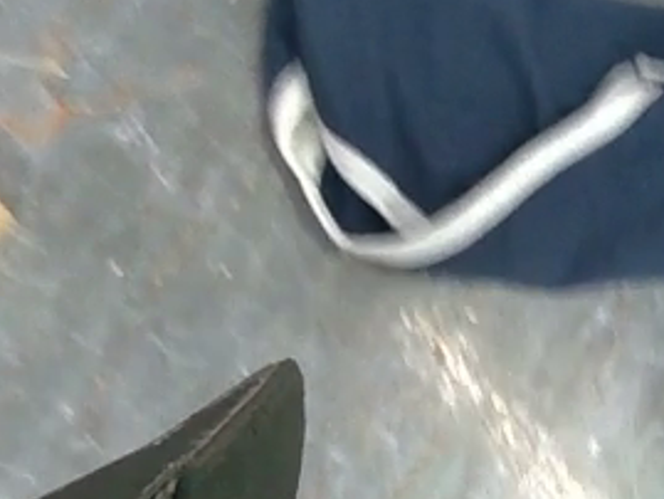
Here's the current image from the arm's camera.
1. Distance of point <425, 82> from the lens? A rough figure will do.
29 cm
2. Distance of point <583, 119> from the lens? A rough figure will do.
28 cm
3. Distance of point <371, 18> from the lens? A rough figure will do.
29 cm
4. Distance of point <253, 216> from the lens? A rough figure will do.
29 cm
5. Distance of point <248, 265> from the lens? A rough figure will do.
28 cm
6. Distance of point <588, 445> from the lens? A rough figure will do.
29 cm
